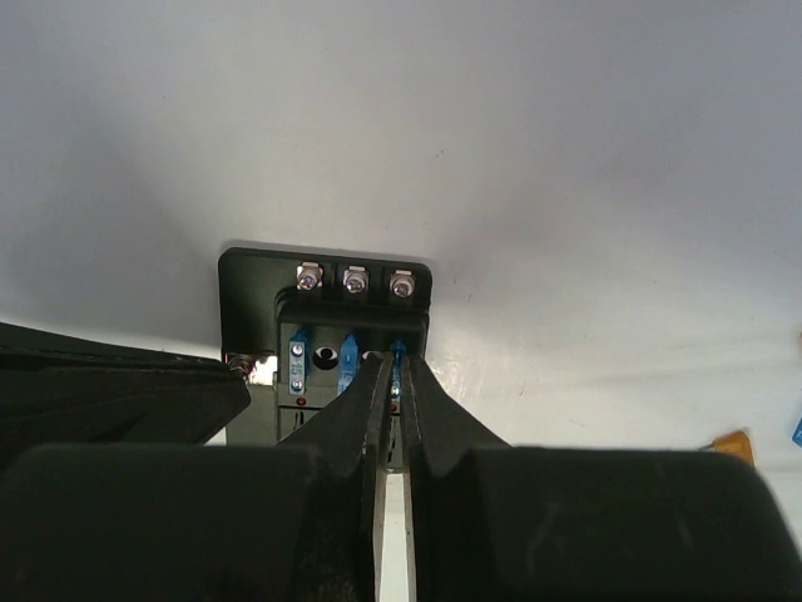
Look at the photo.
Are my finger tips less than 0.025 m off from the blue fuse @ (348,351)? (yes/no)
yes
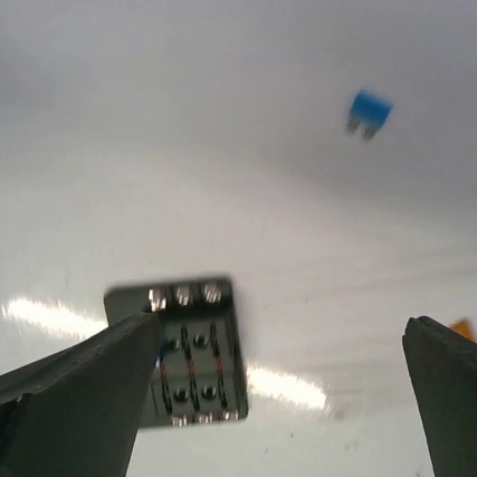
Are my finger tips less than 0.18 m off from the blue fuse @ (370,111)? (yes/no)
yes
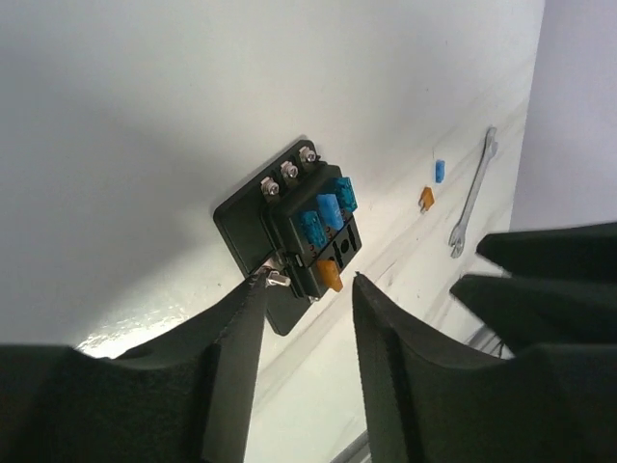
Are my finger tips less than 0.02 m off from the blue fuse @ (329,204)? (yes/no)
no
